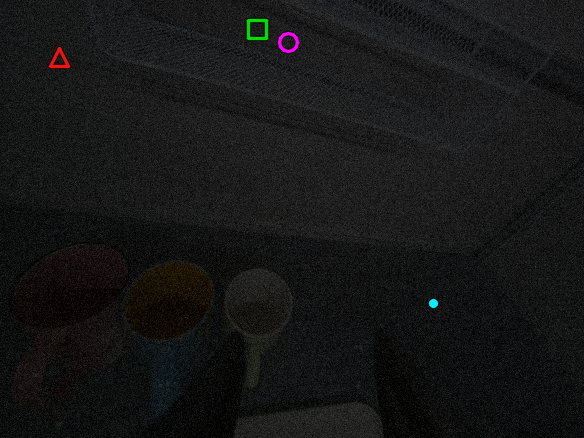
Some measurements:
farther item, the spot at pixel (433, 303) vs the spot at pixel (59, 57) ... the spot at pixel (433, 303)
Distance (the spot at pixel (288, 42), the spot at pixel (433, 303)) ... 54 centimetres
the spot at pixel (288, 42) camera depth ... 32 centimetres
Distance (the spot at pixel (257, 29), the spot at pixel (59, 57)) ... 25 centimetres
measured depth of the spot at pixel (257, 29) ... 31 centimetres
